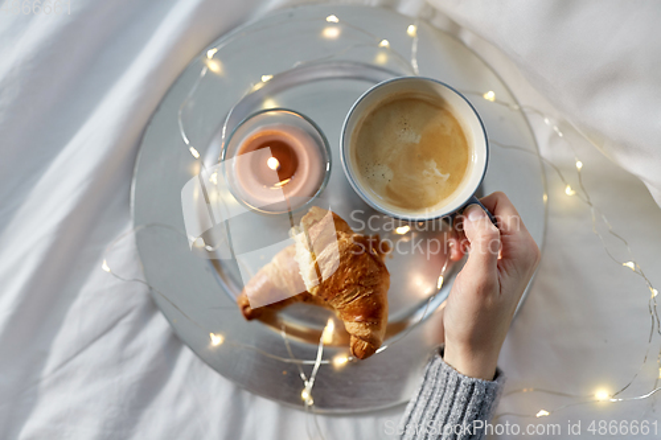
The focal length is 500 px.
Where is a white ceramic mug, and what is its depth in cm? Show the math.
Location: (462, 118)
Endpoints: (356, 102), (495, 222)
Size in the image = √((495 - 356)² + (222 - 102)²) = 184 px
True size ≈ 13.4 cm
Distance = focal length × true size / size in the image = 500 × 13.4 / 184 = 36.4 cm
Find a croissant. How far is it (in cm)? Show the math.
Location: (329, 278)
Endpoints: (275, 256), (386, 301)
Size in the image = √((386 - 275)² + (301 - 256)²) = 120 px
True size ≈ 8.7 cm
Distance = focal length × true size / size in the image = 500 × 8.7 / 120 = 36.2 cm
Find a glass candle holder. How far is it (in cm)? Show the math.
Location: (276, 161)
Endpoints: (225, 175), (328, 147)
Size in the image = √((328 - 225)² + (175 - 147)²) = 107 px
True size ≈ 8.2 cm
Distance = focal length × true size / size in the image = 500 × 8.2 / 107 = 38.3 cm
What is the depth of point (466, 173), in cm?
37.9
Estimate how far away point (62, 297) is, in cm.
42.0
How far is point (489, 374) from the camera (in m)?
0.384
